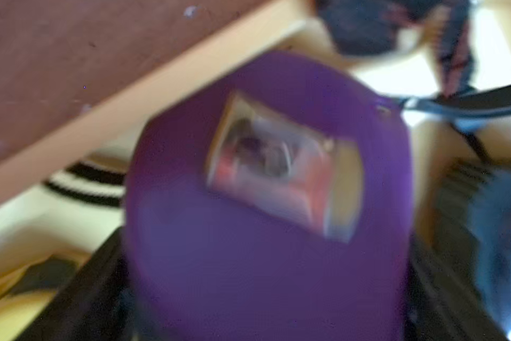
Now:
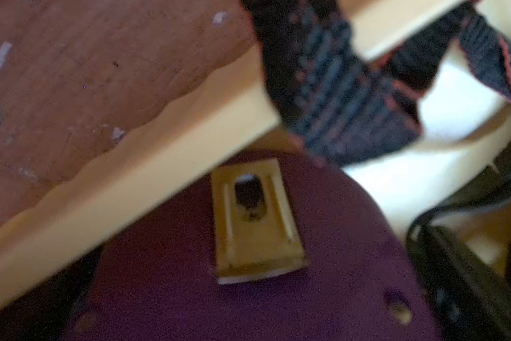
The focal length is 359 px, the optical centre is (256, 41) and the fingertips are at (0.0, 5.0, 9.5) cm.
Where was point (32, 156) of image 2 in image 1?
[3, 125]
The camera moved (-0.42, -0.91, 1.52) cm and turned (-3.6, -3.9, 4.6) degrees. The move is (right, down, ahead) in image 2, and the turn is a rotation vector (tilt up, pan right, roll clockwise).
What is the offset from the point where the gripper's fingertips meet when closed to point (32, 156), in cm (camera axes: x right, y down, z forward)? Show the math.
Match in image 1: (3, 125)
Lens distortion: small
With the camera's turn undone = (3, 125) rotated by (3.6, 3.9, -4.6) degrees = (47, 116)
Disparity in y = 116 - 156 = -40 px
Pixels from centre = 116 - 41 = 75 px
Depth = (focal length * move down - pixels from centre * move ahead) / disparity = (359 * (-0.91) - 75 * 1.52) / (-40) = (-326.69 - 114) / (-40) = -440.69 / (-40) = 11.0 cm
Right of the camera: about -6.9 cm
Down from the camera: about 3.3 cm
Offset = (right, down, depth) - fingertips = (-6.9, 3.3, 11.0) - (0.0, 5.0, 9.5) = (-6.9, -1.7, 1.5) cm
Between the fingers? no
